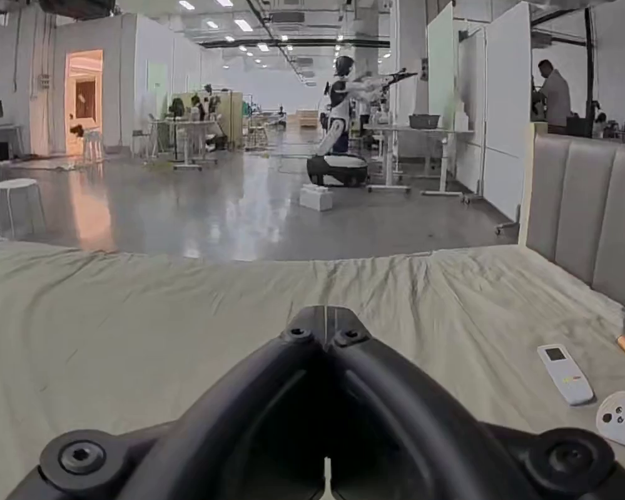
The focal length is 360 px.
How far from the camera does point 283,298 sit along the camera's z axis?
79.5cm

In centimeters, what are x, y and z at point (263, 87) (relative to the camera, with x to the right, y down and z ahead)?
(-101.0, -318.3, 650.7)

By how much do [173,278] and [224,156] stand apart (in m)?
5.843

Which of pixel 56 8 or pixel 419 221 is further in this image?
pixel 56 8

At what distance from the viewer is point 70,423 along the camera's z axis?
399 mm

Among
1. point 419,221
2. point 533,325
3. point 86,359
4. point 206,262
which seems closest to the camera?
point 86,359

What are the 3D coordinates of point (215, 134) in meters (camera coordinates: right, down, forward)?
(-1.916, -2.181, 6.481)

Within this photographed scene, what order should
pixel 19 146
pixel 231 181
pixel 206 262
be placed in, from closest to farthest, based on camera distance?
pixel 206 262 → pixel 231 181 → pixel 19 146

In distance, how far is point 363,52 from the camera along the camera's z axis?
6.248 metres

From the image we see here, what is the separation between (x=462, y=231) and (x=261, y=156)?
4492 mm

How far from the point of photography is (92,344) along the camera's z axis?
1.899 ft

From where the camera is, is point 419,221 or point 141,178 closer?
point 419,221

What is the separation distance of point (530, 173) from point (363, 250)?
1484 mm

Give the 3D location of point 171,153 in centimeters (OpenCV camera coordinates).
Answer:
(-271.8, -173.3, 625.2)

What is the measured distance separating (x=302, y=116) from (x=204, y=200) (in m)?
3.539

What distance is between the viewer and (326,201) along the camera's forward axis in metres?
3.182

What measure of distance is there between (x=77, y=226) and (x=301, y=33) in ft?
19.600

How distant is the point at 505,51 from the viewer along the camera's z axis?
2.309 m

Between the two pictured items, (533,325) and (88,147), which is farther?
(88,147)

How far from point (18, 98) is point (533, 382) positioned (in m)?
8.407

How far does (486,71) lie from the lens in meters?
2.805

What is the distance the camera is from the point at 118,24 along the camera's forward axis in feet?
17.869

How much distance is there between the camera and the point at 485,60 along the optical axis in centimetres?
278.3
